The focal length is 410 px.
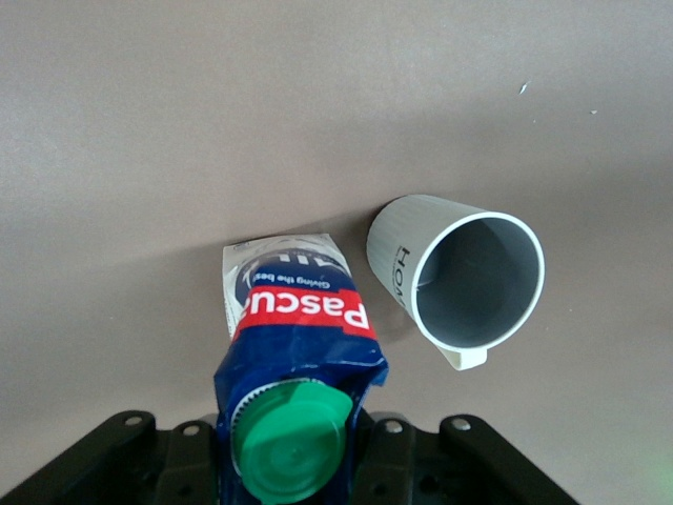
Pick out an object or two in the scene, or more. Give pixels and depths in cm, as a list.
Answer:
- milk [302, 316]: 13.1 cm

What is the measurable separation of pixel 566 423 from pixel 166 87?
46.2cm

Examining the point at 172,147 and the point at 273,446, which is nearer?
the point at 273,446

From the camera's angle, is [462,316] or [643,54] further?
[643,54]

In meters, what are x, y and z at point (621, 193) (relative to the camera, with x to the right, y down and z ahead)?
(0.241, -0.055, 0.345)

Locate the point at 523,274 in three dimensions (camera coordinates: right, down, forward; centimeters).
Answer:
(11.0, 1.0, 24.4)

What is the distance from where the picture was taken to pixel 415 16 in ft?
0.886

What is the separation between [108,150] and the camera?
0.829 ft

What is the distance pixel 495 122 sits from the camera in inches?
11.92

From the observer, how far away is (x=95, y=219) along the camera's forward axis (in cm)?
26.2

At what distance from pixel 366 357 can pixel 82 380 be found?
0.263 meters

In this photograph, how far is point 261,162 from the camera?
27.5 cm

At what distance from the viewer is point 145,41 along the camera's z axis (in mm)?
241

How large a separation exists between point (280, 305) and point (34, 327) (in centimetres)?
23.3

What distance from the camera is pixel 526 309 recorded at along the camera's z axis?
238 mm

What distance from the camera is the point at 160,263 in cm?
27.9

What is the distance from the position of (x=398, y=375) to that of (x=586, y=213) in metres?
0.211

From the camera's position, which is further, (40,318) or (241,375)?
(40,318)
